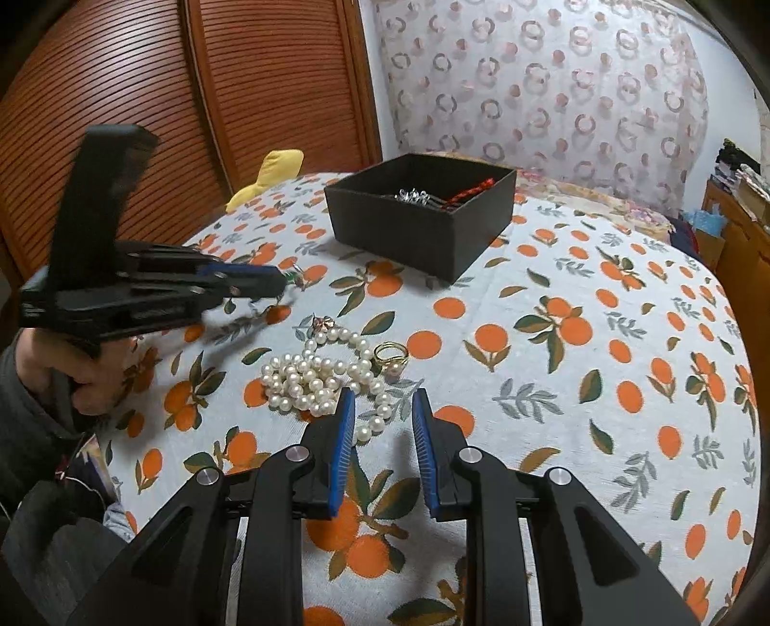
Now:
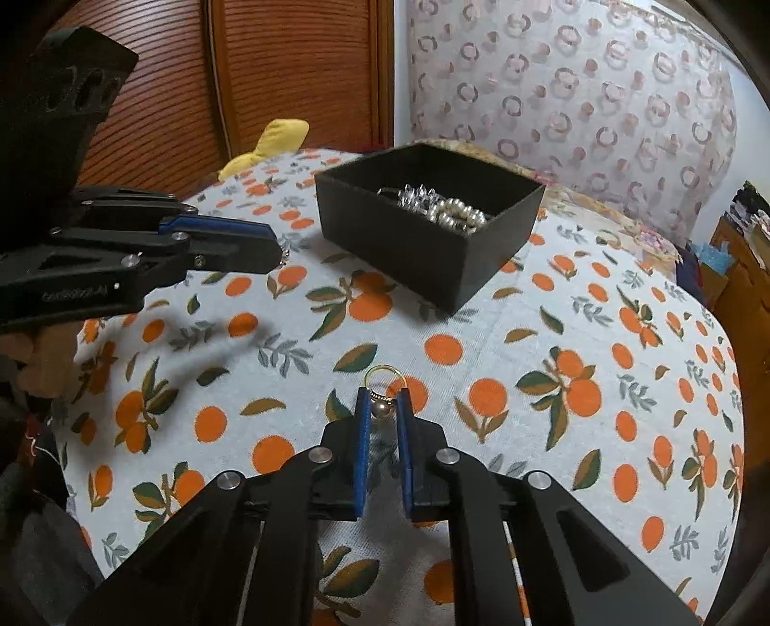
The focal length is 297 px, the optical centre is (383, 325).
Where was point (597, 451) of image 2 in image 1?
[596, 371]
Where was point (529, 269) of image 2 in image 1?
[514, 242]
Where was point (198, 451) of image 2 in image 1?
[249, 416]
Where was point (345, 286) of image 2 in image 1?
[361, 274]
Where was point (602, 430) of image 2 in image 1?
[597, 354]
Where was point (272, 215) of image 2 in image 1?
[288, 231]
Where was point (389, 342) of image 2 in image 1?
[403, 308]
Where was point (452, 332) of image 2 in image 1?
[454, 295]
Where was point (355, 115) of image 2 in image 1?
[343, 140]
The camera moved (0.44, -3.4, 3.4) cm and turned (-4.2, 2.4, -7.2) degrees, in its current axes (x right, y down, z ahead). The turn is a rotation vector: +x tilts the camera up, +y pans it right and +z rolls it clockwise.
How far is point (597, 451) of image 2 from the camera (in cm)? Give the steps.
Match in image 1: (596, 371)
Lens distortion: too large to triangulate
Estimated depth ≈ 11.5 cm
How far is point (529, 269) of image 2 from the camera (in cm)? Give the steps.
Match in image 1: (514, 242)
Lens distortion: too large to triangulate
Estimated depth ≈ 20.8 cm
